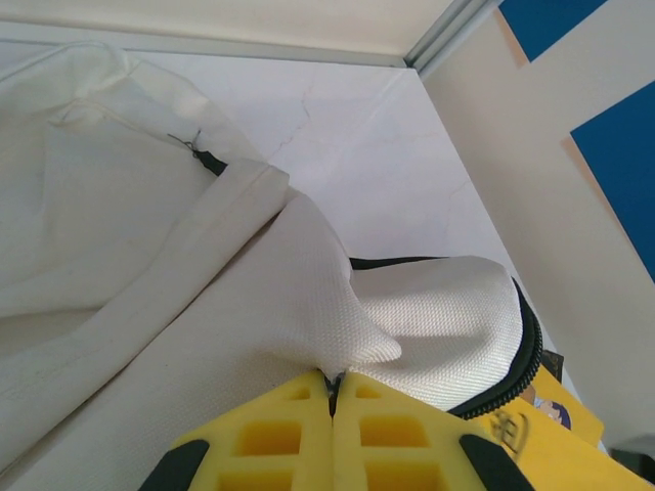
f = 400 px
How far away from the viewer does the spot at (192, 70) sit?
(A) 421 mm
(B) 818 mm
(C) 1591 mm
A
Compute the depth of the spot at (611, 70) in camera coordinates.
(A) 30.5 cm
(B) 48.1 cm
B
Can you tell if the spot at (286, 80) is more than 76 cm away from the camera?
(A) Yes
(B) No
B
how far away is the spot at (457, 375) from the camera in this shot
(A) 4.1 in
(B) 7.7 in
A
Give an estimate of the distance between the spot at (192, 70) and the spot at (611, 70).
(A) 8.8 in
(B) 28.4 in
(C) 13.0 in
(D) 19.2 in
D
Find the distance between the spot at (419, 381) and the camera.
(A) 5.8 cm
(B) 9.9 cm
B
